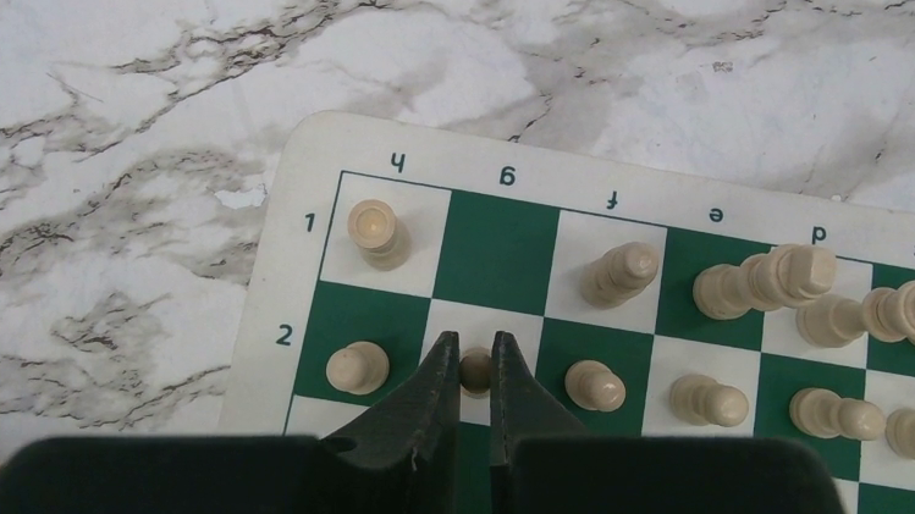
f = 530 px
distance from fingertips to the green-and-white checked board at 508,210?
My estimate: 2.0 in.
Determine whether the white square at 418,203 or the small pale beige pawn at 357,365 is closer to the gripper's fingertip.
The small pale beige pawn sits closer.
